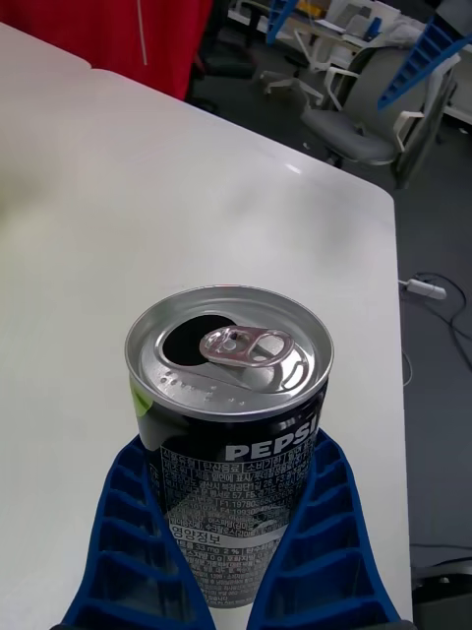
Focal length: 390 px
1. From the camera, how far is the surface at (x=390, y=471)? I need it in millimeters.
305 millimeters
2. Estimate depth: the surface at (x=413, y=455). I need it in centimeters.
133.9 centimeters
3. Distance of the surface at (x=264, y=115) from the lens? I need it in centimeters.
310.4 centimeters
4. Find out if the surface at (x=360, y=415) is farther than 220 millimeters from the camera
yes
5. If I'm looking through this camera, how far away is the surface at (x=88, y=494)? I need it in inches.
9.1 inches
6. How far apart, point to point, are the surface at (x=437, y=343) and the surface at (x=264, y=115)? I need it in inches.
90.4 inches
